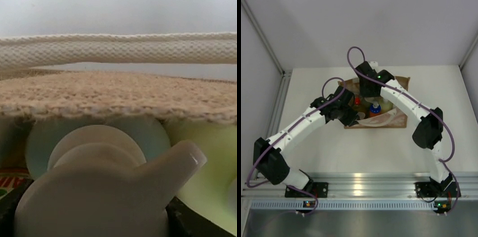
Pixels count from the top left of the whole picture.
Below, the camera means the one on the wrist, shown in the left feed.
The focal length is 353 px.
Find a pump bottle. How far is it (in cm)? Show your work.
Location: (82, 207)
Edge pixels: (34, 179), (167, 234)
Size in the image = sqrt((167 - 34)**2 + (234 - 179)**2) = 144 px
Actual size ~ 4.3 cm
Distance = focal length * actual size / size in the image = 353 * 4.3 / 144 = 10.5 cm
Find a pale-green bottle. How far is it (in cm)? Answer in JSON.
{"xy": [231, 166], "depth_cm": 18.5}
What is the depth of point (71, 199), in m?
0.103
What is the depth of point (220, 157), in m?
0.190
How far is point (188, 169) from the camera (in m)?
0.103
